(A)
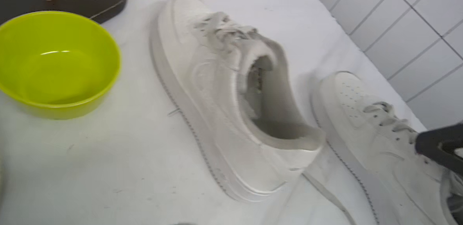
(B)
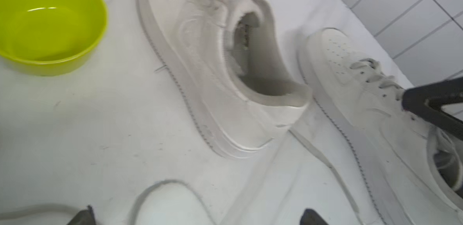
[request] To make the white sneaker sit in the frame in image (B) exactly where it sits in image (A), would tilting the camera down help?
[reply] No
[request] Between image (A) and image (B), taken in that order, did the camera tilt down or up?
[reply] Down
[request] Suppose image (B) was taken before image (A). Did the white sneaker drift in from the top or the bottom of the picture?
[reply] The top
